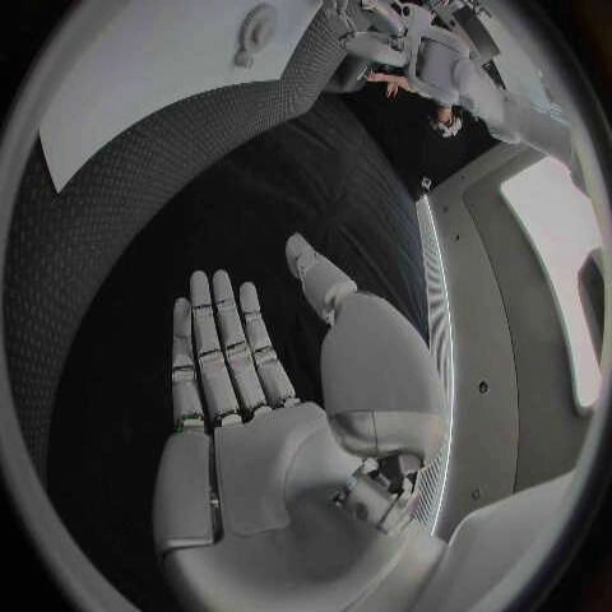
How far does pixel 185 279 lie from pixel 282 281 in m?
0.357

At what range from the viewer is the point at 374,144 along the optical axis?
178.4 centimetres

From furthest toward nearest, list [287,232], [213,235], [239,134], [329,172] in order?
[329,172], [287,232], [213,235], [239,134]

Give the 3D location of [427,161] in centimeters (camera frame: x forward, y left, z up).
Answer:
(170.1, -178.5, 163.3)

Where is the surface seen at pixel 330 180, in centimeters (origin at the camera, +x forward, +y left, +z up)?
(101.5, -19.7, 66.6)

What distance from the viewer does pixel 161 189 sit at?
6.95 inches

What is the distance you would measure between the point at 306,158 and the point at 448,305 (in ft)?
5.355

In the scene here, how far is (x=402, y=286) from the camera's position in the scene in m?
1.280

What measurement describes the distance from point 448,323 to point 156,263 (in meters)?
2.047

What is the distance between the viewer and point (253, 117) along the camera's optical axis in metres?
0.278

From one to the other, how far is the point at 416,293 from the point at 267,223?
1.457 m

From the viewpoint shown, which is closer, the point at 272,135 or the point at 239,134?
the point at 239,134

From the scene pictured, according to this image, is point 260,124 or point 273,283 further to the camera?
point 273,283

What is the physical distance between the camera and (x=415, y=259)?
1591 millimetres

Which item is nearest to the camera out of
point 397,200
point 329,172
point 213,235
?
point 213,235

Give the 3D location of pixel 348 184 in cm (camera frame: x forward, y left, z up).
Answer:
(113.0, -35.4, 72.5)

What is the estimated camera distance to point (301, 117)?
1.024m

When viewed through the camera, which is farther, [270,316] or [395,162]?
[395,162]

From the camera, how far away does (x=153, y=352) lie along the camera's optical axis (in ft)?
1.189

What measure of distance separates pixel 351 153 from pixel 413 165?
141.0 cm

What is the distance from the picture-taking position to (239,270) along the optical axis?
58.0 centimetres

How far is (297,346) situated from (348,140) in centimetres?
165.1

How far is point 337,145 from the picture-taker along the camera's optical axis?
3.909 feet
